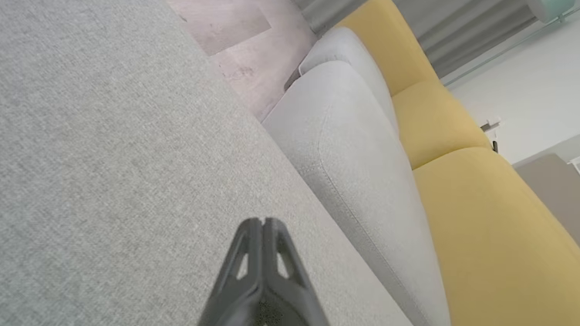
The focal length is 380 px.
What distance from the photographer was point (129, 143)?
197 mm

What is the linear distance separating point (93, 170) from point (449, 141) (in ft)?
5.734

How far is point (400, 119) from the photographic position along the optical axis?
228.2 cm

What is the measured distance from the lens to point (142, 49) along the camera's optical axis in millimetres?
264

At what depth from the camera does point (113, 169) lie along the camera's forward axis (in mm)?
178

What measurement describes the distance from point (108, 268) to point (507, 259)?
3.510 ft

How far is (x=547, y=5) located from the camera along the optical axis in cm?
276.5

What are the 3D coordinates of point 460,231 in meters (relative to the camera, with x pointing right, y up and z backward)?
(0.519, -0.211, -1.175)

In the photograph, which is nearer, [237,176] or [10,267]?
[10,267]

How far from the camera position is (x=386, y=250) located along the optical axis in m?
0.688

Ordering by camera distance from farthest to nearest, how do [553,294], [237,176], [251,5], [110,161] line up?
[251,5], [553,294], [237,176], [110,161]

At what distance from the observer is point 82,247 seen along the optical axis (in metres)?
0.144

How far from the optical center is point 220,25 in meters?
1.560

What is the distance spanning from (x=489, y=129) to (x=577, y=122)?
0.471 metres

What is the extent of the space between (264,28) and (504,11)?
2299 mm

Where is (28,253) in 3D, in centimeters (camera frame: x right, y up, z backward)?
(-9.4, -3.2, -12.5)

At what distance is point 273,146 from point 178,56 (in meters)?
0.136

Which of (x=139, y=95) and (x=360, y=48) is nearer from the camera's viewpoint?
(x=139, y=95)

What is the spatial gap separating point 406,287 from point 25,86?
68.8 centimetres

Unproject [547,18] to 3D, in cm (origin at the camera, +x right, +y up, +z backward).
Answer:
(179.5, 100.9, -282.4)

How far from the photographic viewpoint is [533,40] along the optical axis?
3.040 meters

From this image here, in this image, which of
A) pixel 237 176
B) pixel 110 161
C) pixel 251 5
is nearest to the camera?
pixel 110 161

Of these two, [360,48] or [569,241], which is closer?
[569,241]
